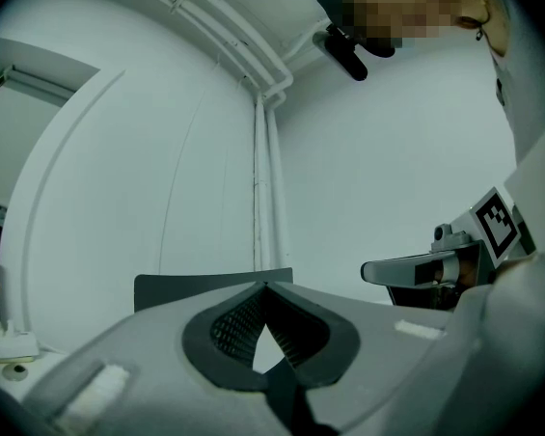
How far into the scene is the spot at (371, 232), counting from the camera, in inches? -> 34.8 in
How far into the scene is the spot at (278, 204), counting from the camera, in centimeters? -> 106.5 cm
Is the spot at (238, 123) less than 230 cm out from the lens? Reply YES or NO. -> YES
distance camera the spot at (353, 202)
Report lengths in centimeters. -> 100.0 cm
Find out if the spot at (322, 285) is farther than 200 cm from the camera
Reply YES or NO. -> NO
